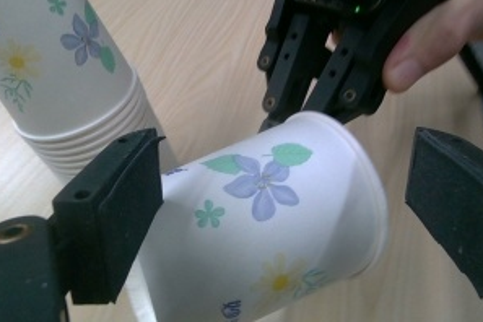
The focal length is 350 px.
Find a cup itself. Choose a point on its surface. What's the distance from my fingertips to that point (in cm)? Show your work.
Where the fingertips would meet: pixel (279, 150), depth ≈ 11.4 cm
Cup itself: pixel (269, 228), depth ≈ 10.9 cm
Forward = object depth - fingertip depth = 10.9 - 11.4 = -0.5 cm
Right of the fingertips ≈ -0.3 cm
Down from the fingertips ≈ 2.4 cm
Total distance = √(forward² + right² + down²) = √((-0.5)² + (-0.3)² + 2.4²) = 2.5 cm
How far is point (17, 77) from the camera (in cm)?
15.9
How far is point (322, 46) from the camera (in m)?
0.17
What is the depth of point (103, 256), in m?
0.06
